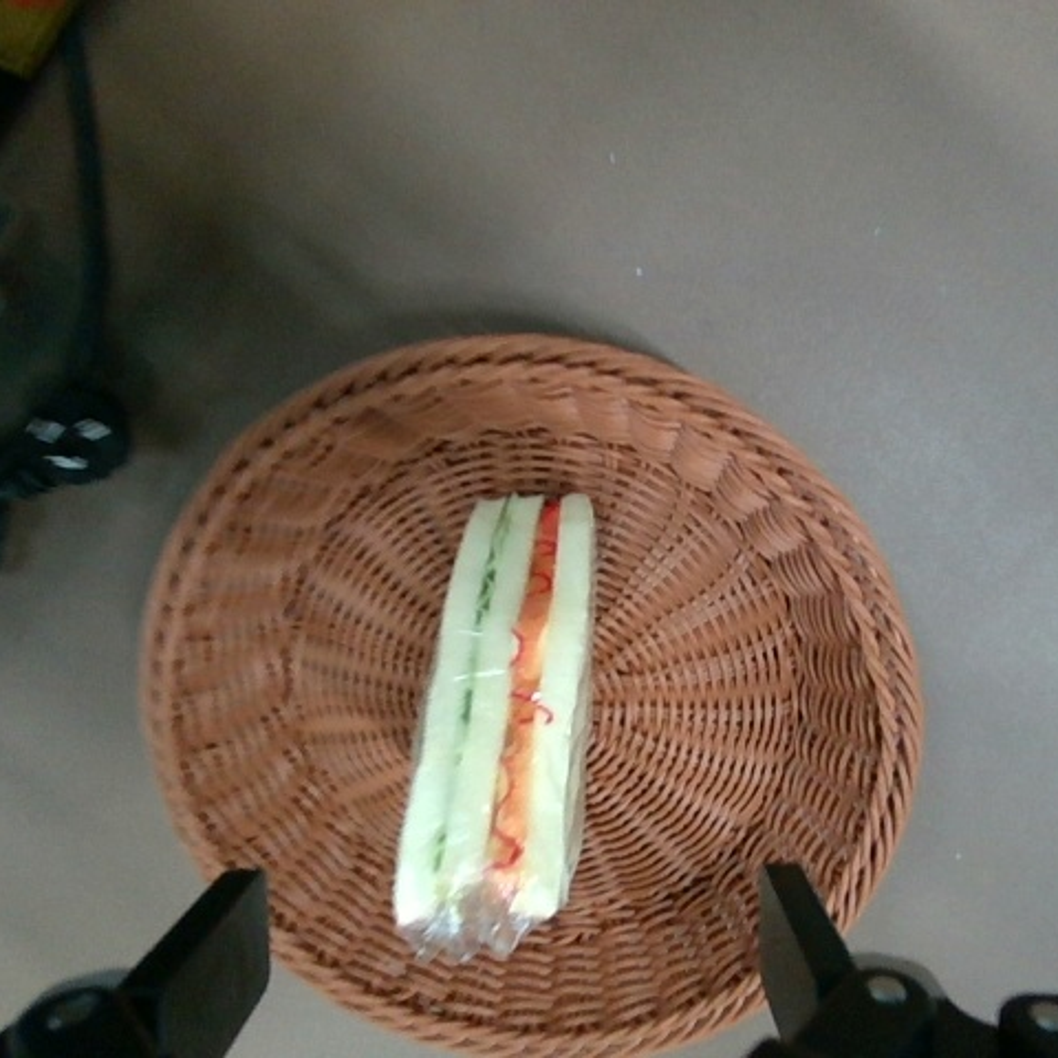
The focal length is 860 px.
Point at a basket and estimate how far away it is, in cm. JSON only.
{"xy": [787, 660], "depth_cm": 35.4}
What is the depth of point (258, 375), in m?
0.350
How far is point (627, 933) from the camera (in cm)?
35.9
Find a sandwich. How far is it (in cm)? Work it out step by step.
Pixel: (499, 728)
Edges: (480, 948), (515, 494)
Span in pixels = √((515 - 480)² + (948 - 494)²) = 455 px
True span ≈ 15.6 cm
Distance = focal length · true span / span in pixels = 860 · 15.6 / 455 = 29.5 cm
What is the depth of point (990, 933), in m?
0.383
